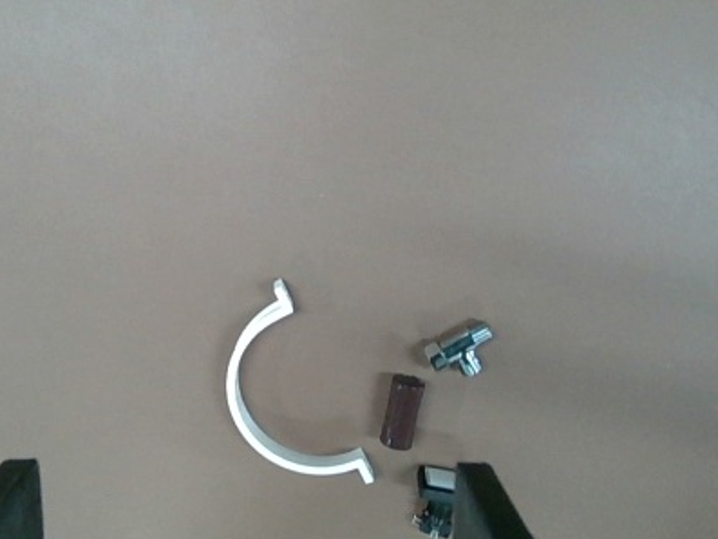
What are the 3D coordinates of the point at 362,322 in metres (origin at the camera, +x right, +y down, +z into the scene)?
(0.002, 0.047, 0.631)

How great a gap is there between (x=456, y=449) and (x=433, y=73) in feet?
1.108

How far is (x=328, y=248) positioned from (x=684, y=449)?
37.2 cm

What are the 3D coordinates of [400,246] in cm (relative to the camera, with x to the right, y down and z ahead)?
(3.5, -2.0, 61.9)

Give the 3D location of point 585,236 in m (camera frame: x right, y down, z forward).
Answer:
(0.194, -0.030, 0.625)

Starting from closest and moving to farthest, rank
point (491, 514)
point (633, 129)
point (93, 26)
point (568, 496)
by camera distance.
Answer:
point (491, 514) → point (93, 26) → point (633, 129) → point (568, 496)

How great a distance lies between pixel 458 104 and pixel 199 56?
0.222 metres

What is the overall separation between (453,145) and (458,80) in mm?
54

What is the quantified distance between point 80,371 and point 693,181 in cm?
56.5

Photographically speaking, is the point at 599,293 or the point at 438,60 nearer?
the point at 438,60

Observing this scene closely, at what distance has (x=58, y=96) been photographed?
577 mm

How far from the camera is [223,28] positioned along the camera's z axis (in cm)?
57.3

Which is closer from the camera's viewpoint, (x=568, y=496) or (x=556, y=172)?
(x=556, y=172)

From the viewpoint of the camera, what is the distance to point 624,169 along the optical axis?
614 mm

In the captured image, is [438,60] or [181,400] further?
[181,400]

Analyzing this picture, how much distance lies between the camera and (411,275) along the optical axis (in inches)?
24.60

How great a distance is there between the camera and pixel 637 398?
65.8 centimetres

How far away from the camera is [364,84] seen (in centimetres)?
58.9

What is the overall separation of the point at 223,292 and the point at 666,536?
1.538 feet

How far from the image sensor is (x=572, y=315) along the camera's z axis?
63.9 cm

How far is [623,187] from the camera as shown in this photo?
61.7 centimetres

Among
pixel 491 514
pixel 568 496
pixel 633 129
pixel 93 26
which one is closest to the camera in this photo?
pixel 491 514

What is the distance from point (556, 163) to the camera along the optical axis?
610 mm
